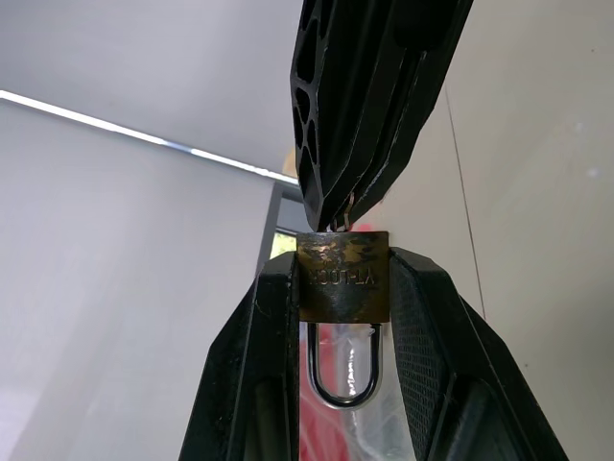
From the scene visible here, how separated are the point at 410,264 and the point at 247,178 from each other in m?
0.96

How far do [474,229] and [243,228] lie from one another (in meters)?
0.71

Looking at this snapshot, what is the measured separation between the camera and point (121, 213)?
0.87 metres

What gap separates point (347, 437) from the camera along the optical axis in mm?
292

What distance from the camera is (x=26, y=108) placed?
3.015 ft

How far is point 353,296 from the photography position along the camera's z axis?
95 millimetres

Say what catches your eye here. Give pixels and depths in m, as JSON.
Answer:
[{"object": "brass padlock", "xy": [342, 278], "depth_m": 0.095}]

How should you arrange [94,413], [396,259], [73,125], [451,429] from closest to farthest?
1. [451,429]
2. [396,259]
3. [94,413]
4. [73,125]

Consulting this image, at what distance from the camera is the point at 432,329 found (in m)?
0.06

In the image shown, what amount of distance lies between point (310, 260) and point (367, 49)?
0.05 metres

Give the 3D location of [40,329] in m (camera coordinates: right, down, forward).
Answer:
(-0.526, 0.192, 0.737)

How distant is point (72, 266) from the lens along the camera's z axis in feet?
2.62

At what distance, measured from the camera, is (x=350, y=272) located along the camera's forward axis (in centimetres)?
9.4

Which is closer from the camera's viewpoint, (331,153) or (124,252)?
(331,153)

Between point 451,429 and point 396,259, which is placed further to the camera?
point 396,259

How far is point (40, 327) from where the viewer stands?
2.423ft

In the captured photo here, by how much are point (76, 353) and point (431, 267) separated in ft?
2.77

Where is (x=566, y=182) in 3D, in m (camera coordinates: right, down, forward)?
(0.149, -0.029, 0.215)
